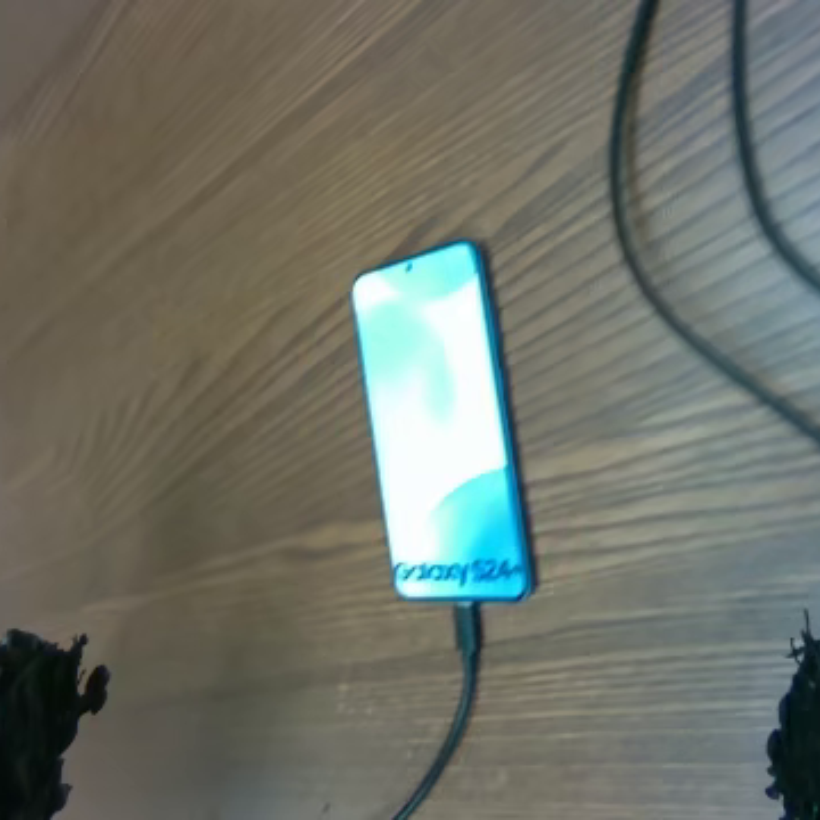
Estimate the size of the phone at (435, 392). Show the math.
Real span ≈ 15.8 cm
Endpoints: (415, 255), (466, 599)
Span in pixels = √((466 − 415)² + (599 − 255)²) = 348 px
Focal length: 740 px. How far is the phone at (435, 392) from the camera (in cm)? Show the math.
Depth = focal length × real span ÷ span in pixels = 740 × 15.8 ÷ 348 = 33.6 cm
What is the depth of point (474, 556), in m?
0.328
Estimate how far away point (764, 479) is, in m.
0.265
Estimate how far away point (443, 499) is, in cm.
33.6
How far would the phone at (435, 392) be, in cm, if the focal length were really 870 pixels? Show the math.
Depth = focal length × real span ÷ span in pixels = 870 × 15.8 ÷ 348 = 39.5 cm
